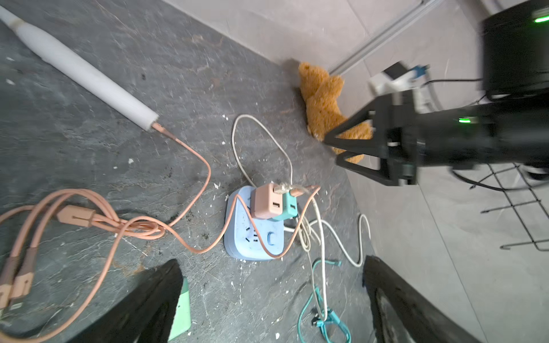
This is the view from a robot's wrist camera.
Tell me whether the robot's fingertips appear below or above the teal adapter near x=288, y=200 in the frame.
below

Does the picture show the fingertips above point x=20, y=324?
yes

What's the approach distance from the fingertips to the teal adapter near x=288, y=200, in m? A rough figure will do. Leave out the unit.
0.16

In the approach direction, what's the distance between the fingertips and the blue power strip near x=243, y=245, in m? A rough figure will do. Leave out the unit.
0.12

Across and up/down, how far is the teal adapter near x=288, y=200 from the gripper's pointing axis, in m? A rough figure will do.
0.02 to the right / 0.08 down

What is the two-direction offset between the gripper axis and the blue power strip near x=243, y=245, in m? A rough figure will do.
0.04 to the left / 0.12 down

